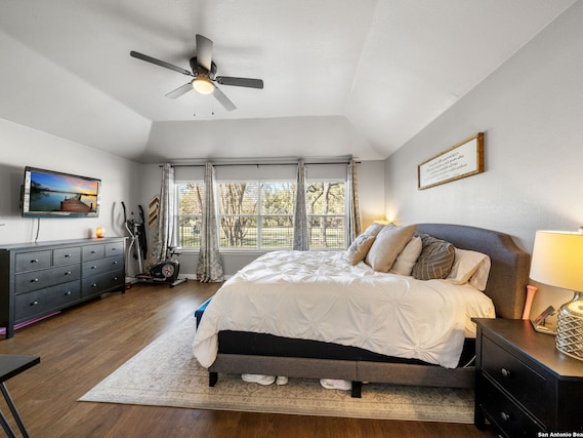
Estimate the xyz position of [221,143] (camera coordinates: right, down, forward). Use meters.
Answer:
(-1.24, -1.37, 4.47)

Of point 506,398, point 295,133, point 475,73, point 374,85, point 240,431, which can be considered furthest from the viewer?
point 295,133

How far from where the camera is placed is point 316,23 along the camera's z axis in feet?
6.82

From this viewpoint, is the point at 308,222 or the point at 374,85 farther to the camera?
the point at 308,222

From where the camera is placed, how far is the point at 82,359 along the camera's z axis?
2170 millimetres

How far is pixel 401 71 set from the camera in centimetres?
236

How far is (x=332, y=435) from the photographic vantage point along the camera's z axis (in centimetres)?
140

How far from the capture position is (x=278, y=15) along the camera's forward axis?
2015 mm

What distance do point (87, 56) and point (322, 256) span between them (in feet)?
10.8

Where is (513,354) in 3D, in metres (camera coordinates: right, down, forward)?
(1.09, 0.66, 1.18)

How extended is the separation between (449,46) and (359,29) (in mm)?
755

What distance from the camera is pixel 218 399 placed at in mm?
1671

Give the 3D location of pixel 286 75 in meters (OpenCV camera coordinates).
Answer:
(-0.05, -1.65, 2.83)

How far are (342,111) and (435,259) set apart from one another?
2.70 m

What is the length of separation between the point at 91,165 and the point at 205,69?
3.10m

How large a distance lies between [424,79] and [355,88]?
92cm

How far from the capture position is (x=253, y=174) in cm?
492

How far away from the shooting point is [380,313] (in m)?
1.60

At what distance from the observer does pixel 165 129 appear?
170 inches

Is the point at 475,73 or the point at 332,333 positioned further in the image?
the point at 475,73

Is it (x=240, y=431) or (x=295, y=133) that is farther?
(x=295, y=133)

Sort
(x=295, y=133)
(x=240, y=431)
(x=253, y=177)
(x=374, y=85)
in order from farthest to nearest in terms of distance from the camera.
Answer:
(x=253, y=177) > (x=295, y=133) > (x=374, y=85) > (x=240, y=431)

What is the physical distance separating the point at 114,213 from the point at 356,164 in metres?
4.57
